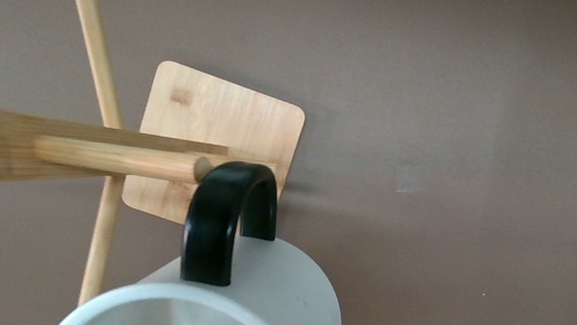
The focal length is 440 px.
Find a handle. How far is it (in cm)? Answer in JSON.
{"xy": [238, 188], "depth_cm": 14.1}
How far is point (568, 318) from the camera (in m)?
0.508
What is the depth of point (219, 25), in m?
0.451
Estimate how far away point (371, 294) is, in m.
0.497
